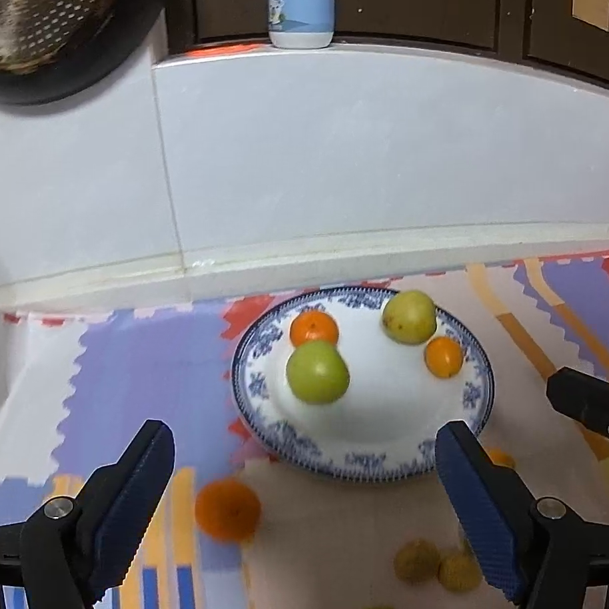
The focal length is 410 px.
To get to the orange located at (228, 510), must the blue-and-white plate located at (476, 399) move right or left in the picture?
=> Left.
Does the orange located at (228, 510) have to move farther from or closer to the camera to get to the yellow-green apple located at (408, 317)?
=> Farther.
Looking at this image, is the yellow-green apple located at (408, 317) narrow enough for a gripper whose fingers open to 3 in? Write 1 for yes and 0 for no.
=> 1
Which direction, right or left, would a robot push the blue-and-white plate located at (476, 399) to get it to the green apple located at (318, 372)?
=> Left.
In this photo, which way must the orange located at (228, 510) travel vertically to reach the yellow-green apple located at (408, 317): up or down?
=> Up.
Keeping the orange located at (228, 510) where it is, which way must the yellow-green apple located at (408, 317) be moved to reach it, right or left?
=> Left.
